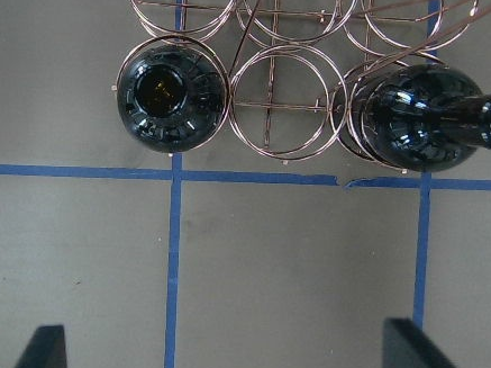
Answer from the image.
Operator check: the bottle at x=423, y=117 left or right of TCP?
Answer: right
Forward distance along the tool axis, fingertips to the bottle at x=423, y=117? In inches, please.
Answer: 6.3 in
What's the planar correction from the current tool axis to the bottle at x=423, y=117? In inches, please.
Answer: 5.2 in to the right and 2.3 in up
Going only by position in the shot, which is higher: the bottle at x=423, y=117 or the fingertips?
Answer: the bottle at x=423, y=117
